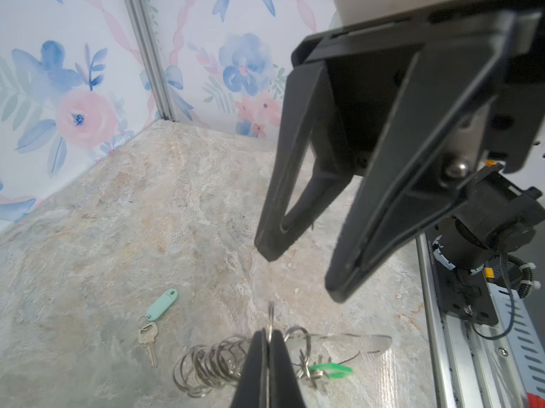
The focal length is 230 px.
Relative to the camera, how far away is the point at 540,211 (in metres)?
0.28

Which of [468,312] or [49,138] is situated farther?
[49,138]

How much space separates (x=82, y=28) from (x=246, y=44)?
0.34m

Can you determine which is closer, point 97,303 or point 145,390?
point 145,390

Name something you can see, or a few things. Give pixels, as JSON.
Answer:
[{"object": "key ring", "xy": [213, 363]}]

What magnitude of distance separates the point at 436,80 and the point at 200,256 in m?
0.37

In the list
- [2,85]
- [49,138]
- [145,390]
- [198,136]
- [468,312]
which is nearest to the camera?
[145,390]

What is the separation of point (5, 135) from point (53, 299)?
0.30 m

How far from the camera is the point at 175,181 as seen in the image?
19.62 inches

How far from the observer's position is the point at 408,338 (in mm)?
303

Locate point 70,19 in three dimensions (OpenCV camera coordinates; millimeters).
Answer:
(-405, -346, 462)

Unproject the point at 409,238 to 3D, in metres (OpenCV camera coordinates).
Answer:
(0.051, 0.012, 0.087)

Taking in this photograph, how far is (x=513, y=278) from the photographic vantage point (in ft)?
1.18

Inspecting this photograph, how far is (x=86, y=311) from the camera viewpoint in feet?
1.03

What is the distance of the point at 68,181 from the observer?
0.50 m

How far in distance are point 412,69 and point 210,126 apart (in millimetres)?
729

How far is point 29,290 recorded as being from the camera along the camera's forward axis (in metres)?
0.33

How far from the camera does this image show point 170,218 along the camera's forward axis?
0.43m
